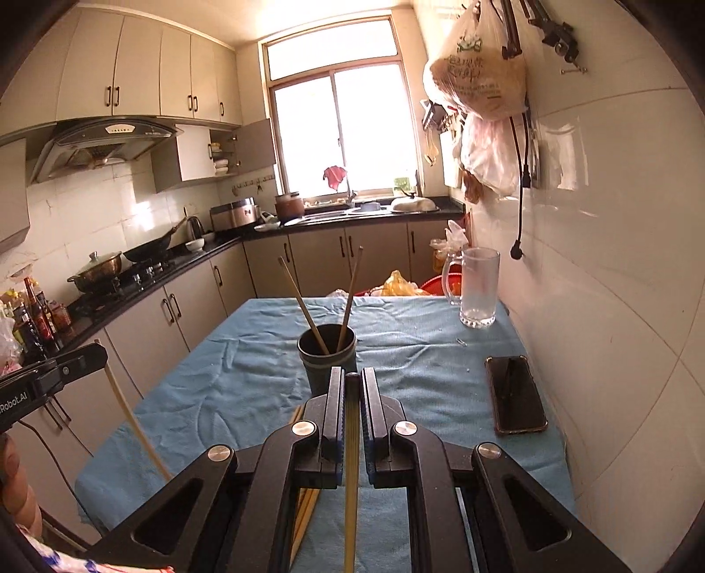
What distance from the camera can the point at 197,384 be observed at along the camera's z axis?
1.499 ft

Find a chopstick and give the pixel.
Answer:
[351, 476]

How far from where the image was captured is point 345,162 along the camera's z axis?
1976mm

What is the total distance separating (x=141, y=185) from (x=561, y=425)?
237.4 cm

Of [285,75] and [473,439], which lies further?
[285,75]

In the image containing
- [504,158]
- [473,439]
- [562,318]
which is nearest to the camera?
[473,439]

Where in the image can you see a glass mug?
(478,287)

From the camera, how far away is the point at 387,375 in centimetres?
43.7

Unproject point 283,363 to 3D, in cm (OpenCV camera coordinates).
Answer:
(-12.3, 11.3, 50.2)

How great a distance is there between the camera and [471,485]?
6.0cm

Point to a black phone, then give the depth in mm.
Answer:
(516, 395), 332 mm

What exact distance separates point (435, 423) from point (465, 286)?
0.992 ft

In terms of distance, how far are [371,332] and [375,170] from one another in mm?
1825

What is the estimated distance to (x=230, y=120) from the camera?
1686 millimetres

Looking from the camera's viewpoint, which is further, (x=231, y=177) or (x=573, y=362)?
(x=231, y=177)

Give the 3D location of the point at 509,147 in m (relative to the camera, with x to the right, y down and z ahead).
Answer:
(0.431, -0.419, 0.536)

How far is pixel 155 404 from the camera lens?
398 millimetres

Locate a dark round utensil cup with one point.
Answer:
(327, 353)

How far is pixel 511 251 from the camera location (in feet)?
2.137

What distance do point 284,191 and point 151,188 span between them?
1.142 metres

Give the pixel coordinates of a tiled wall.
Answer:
(617, 265)

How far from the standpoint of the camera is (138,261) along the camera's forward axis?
1194 millimetres
